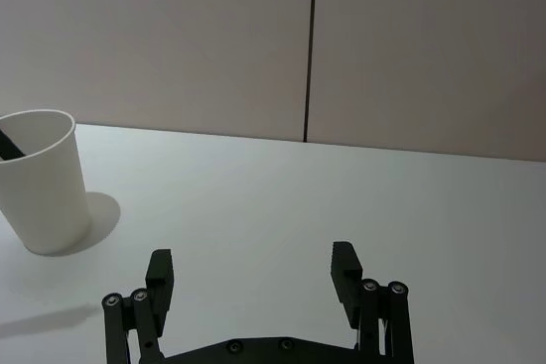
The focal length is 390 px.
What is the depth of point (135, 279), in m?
0.339
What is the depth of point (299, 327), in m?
0.298
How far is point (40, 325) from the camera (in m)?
0.303
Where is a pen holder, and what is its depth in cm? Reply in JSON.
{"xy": [37, 189], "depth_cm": 31.6}
